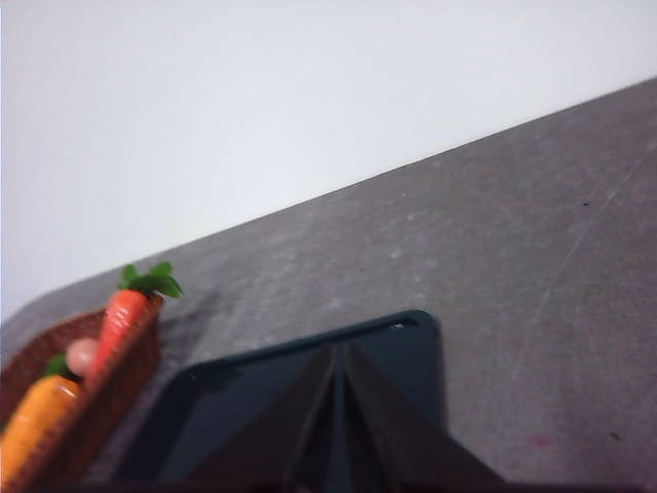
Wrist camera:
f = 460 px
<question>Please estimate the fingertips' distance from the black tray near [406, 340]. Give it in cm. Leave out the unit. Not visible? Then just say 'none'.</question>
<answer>25.2</answer>
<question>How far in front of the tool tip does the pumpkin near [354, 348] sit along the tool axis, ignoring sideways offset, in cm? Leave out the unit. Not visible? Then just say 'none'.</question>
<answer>none</answer>
